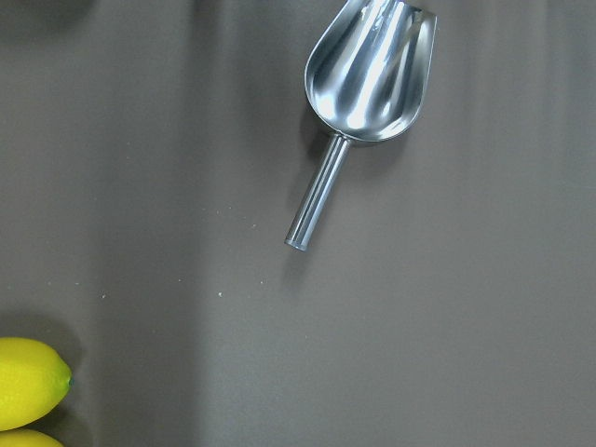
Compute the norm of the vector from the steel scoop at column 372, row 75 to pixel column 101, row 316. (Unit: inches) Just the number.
11.9
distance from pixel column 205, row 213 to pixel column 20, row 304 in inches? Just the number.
6.7
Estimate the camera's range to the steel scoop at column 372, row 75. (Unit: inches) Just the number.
13.9
